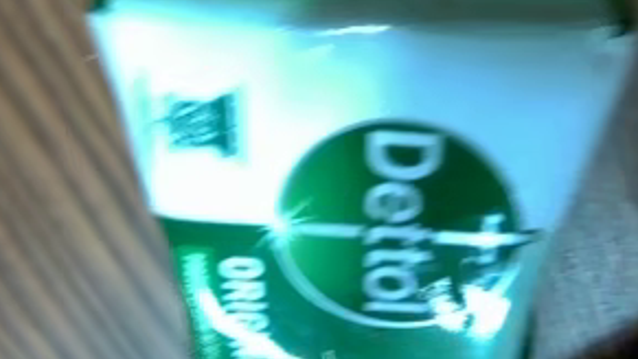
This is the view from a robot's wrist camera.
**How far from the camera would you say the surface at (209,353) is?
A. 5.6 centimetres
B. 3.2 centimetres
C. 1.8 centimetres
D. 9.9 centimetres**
D.

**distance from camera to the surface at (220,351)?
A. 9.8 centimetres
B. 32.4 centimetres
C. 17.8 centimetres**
A.

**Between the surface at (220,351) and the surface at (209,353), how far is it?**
0.2 centimetres

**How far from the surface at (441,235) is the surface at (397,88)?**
1.8 centimetres

